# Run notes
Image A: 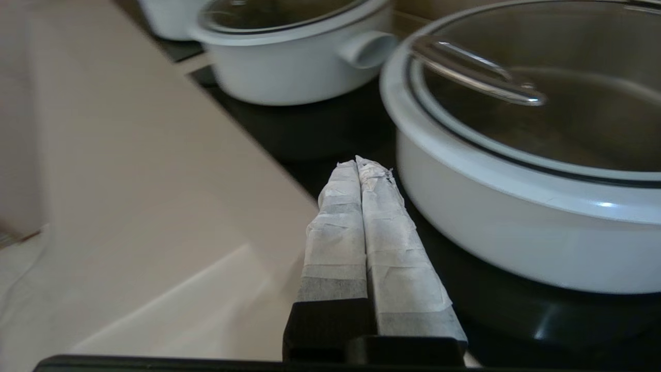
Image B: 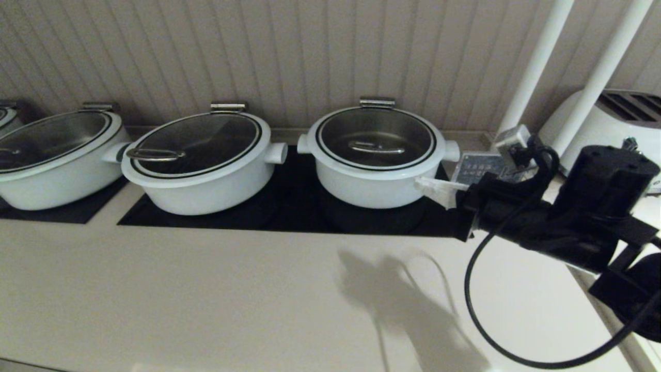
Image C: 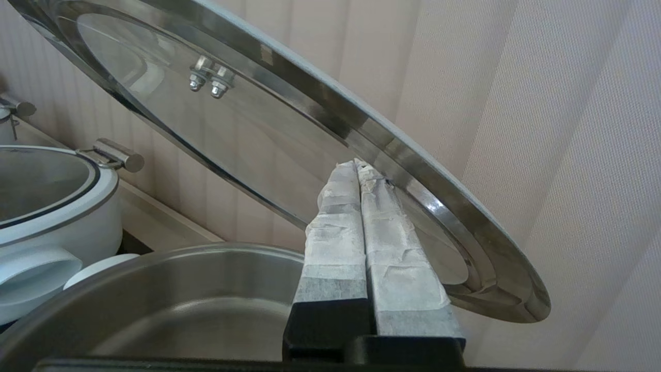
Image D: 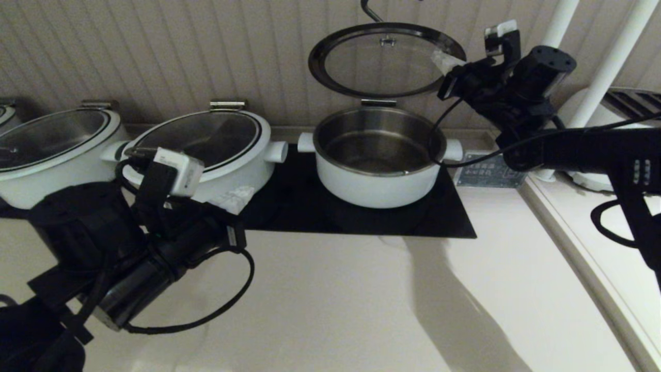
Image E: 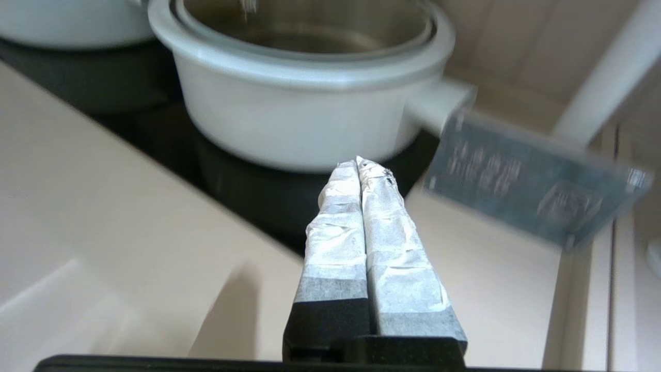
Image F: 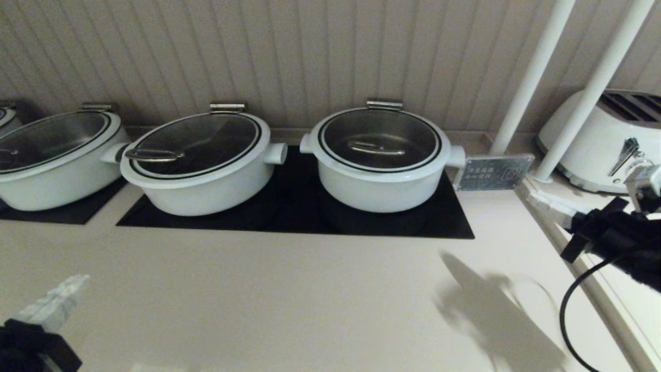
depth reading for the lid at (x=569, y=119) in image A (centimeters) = 33
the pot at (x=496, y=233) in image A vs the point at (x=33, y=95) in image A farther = point at (x=33, y=95) in image A
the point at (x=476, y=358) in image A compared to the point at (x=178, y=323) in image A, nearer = point at (x=476, y=358) in image A
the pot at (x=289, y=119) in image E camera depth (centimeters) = 29
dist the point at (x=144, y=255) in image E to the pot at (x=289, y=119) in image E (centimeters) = 16
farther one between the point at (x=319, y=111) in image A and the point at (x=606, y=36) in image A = point at (x=319, y=111) in image A
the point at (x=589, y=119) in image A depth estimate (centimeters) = 32
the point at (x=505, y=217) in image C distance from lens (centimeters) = 28
